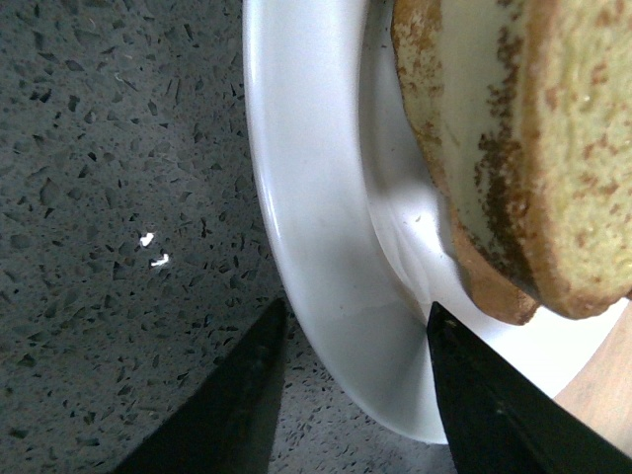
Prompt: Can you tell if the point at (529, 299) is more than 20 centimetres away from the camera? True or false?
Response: False.

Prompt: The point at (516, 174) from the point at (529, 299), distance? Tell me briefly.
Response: 8.2 centimetres

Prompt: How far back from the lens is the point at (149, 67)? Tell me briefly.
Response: Looks like 7.4 centimetres.

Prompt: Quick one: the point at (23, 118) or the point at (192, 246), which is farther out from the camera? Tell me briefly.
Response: The point at (192, 246) is further.

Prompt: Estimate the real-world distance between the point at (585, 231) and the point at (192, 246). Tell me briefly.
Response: Best guess: 7.3 centimetres.

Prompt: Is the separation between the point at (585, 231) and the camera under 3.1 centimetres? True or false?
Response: False.

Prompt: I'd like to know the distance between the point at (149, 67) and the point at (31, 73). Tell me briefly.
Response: roughly 1.9 centimetres

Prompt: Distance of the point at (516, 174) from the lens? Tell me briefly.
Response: Its depth is about 5.3 centimetres.

